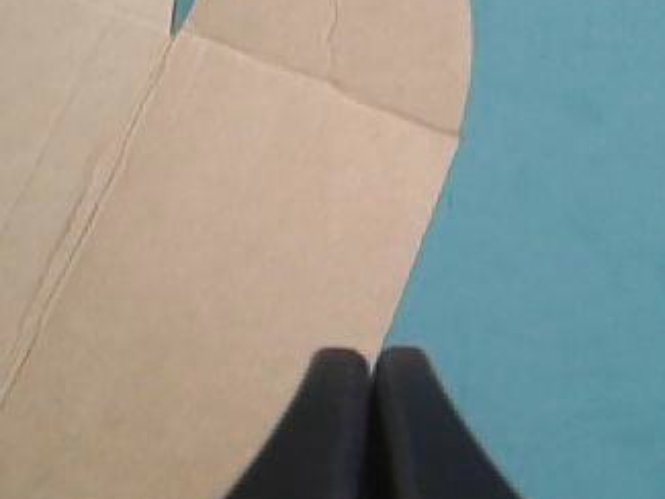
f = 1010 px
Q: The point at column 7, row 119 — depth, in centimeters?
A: Approx. 30.8 centimeters
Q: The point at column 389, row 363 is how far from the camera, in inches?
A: Approx. 4.6 inches
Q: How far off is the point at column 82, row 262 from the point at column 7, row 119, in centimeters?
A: Approx. 5.0 centimeters
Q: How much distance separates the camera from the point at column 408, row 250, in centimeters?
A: Approx. 31.1 centimeters
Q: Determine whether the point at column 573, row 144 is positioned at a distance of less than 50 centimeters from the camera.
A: Yep
